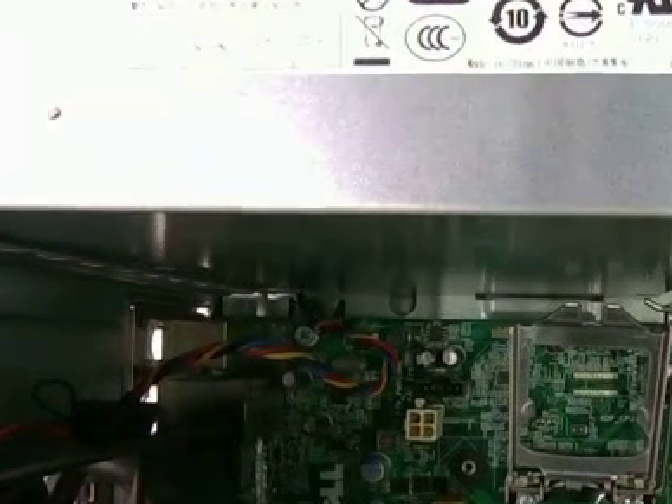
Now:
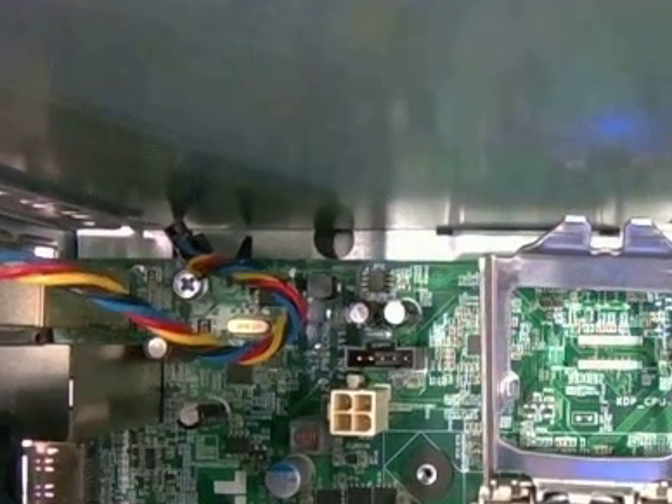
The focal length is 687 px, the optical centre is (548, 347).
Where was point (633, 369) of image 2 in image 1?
[611, 396]
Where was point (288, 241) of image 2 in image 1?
[370, 303]
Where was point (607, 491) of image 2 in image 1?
[592, 479]
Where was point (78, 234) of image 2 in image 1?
[223, 298]
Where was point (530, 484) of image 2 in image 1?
[540, 474]
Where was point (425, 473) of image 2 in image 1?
[467, 467]
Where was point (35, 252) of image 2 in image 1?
[198, 311]
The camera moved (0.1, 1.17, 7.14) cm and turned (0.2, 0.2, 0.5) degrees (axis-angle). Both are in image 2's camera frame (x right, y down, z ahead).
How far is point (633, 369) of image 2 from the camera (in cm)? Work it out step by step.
In image 1: (611, 396)
Lens distortion: small
Without the rotation = (611, 396) rotated by (-0.2, -0.2, -0.5) degrees = (609, 398)
Parallax in y = 398 - 369 = 29 px
Pixels from centre = 398 - 347 = 51 px
Depth = (focal length * move down - pixels from centre * move ahead) / parallax = (687 * 1.17 - 51 * 7.14) / 29 = (803.79 - 364.14) / 29 = 439.65 / 29 = 15.2 cm
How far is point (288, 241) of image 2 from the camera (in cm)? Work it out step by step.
In image 1: (370, 303)
Lens distortion: small
Without the rotation = (370, 303) rotated by (-0.2, -0.2, -0.5) degrees = (367, 307)
Parallax in x = 367 - 288 = 79 px
Pixels from centre = 367 - 548 = -181 px
Depth = (focal length * move right - pixels from centre * move ahead) / parallax = (687 * 0.1 - (-181) * 7.14) / 79 = (68.7 - (-1292.34)) / 79 = 1361.04 / 79 = 17.2 cm
